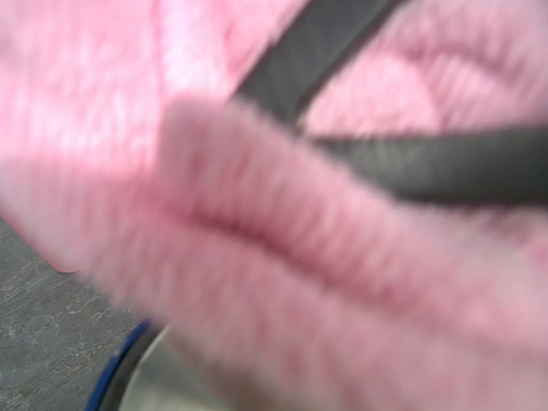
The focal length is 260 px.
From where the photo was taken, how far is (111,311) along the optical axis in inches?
10.47

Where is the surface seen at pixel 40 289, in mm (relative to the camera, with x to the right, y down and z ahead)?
(-270, 91, 273)

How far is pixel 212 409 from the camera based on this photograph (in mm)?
60

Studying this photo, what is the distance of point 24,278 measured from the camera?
280 mm

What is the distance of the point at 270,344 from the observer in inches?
1.75

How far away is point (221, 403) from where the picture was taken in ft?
0.214

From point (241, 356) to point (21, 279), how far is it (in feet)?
1.239

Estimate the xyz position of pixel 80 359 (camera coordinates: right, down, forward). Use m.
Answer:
(-0.190, 0.141, 0.235)

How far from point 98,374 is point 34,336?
0.282 feet

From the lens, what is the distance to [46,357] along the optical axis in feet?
0.762

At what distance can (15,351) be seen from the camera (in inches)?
9.17

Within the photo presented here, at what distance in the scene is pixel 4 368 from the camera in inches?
8.76

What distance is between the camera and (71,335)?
9.72 inches

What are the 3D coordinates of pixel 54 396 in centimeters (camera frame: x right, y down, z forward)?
(-20.0, 16.3, 21.4)
